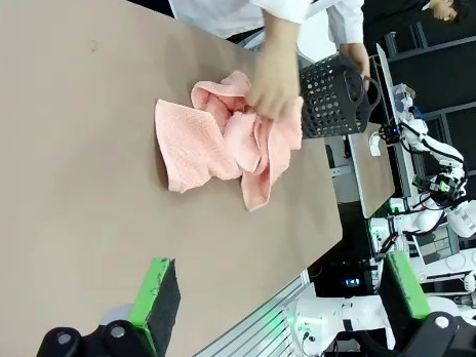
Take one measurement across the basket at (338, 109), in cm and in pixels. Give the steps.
Physical size ≈ 21.6 cm
Edge pixels: (338, 54), (342, 134)
Apparent size = sqrt((342 - 338)^2 + (134 - 54)^2) = 80 px
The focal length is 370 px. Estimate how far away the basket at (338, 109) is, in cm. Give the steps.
Distance from the camera = focal length * physical size / apparent size = 370 * 21.6 / 80 = 99.9 cm
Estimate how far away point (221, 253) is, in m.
0.665
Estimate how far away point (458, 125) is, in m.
4.308
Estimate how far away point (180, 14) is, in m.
0.745
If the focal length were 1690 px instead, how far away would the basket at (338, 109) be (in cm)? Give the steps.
Distance from the camera = focal length * physical size / apparent size = 1690 * 21.6 / 80 = 456.3 cm
